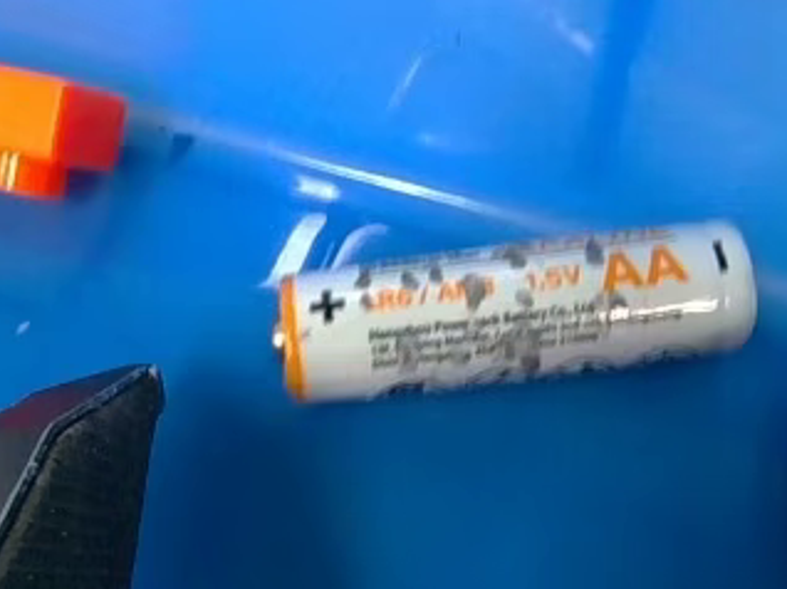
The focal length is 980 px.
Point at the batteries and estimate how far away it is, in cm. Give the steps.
Pixel: (513, 313)
Edges: (276, 341), (755, 283)
Size in pixels = sqrt((755 - 276)^2 + (341 - 283)^2) = 482 px
Actual size: about 4.8 cm
Distance from the camera = focal length * actual size / size in pixels = 980 * 4.8 / 482 = 9.8 cm
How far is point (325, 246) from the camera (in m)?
0.115
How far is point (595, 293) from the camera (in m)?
0.097
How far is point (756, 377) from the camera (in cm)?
10.3
